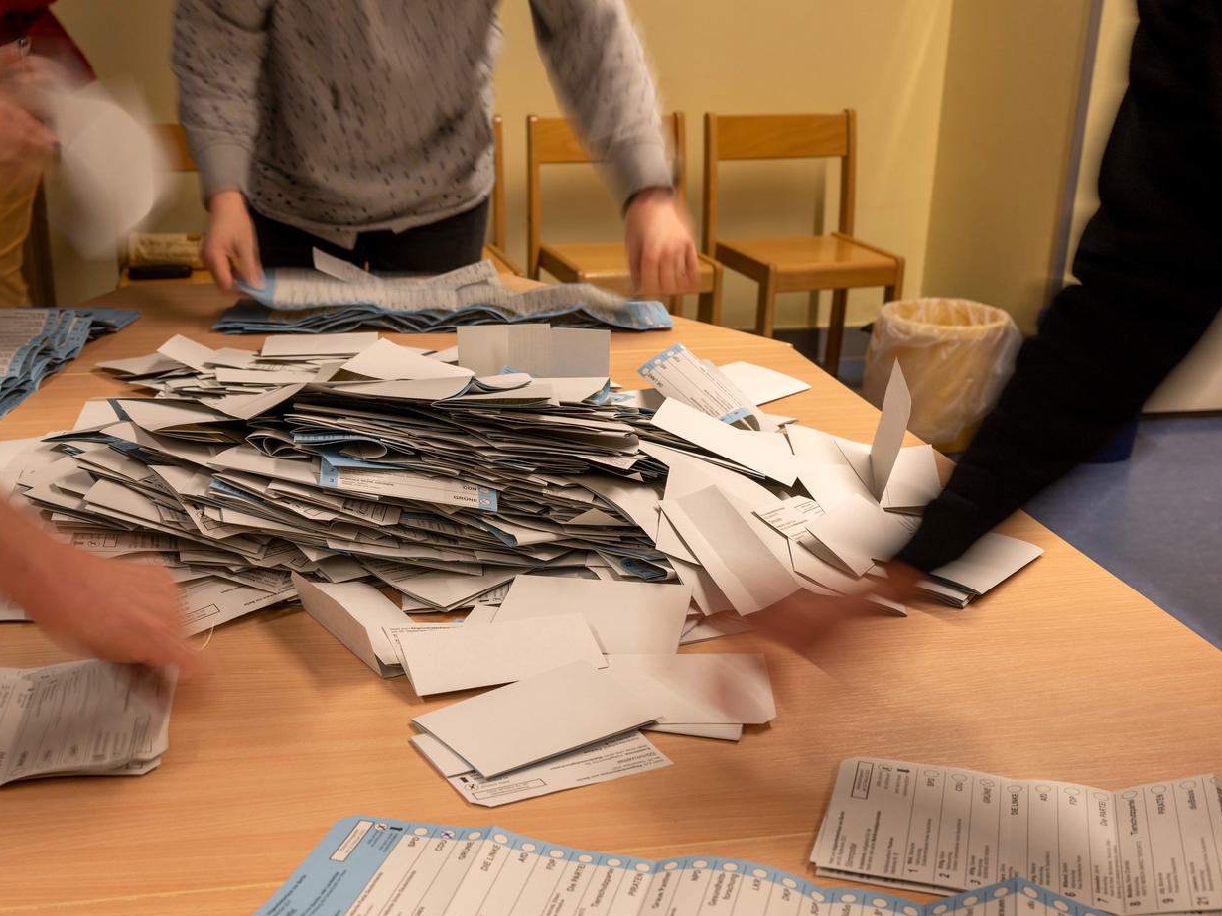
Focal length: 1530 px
Query: Tell me the width of the trash bin in the real world.
(A) 0.56 metres (B) 0.31 metres
Result: B
Query: What's the camera depth reading for the pile of ballot papers at pixel [491, 525]?
(A) 7.82 metres (B) 1.22 metres (C) 2.27 metres (D) 4.21 metres
Result: B
Query: which one is more distant the trash bin or the ballot paper at pixel [1091, 850]
(A) the ballot paper (B) the trash bin
Result: B
